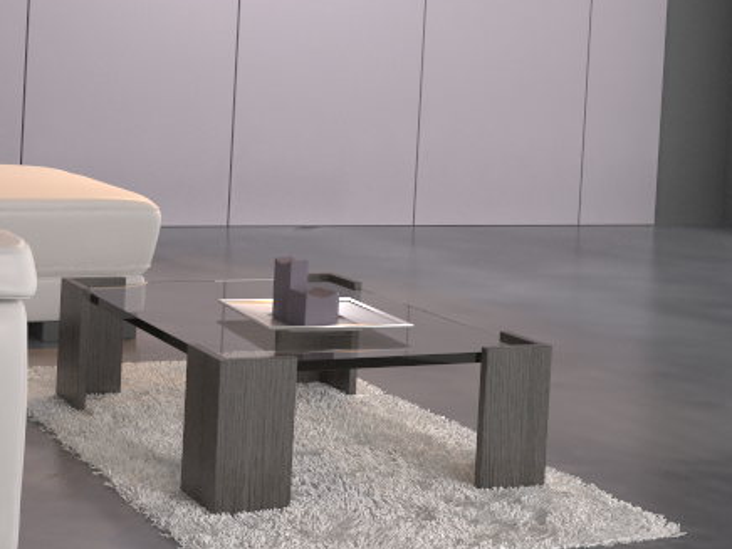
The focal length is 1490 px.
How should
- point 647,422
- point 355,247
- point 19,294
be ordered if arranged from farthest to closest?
point 355,247 → point 647,422 → point 19,294

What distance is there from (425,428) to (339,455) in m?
0.32

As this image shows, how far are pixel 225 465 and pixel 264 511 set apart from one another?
113 mm

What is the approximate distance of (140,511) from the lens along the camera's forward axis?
105 inches

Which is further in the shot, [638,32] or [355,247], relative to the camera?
[638,32]

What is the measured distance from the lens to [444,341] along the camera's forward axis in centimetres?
296

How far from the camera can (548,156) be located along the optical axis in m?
7.71

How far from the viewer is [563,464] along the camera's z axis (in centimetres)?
318

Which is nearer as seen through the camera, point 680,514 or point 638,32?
point 680,514

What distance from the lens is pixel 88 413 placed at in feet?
10.8

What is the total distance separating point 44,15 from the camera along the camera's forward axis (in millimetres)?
6299

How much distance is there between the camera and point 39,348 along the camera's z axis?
396cm

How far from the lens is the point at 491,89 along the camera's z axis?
748 centimetres

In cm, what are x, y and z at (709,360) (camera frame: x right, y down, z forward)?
(98, 24, 442)

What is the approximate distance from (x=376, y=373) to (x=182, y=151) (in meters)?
3.02

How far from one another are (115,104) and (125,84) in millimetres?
101

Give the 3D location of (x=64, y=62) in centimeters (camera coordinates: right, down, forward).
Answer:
(-132, -92, 638)

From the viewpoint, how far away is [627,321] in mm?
4992

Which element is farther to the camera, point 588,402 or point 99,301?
point 588,402

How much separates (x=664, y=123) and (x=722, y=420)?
15.1 ft

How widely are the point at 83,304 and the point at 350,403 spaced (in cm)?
68

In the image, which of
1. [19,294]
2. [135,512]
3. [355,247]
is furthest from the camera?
[355,247]

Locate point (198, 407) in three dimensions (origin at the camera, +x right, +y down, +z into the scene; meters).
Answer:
(-0.30, 0.23, 2.68)
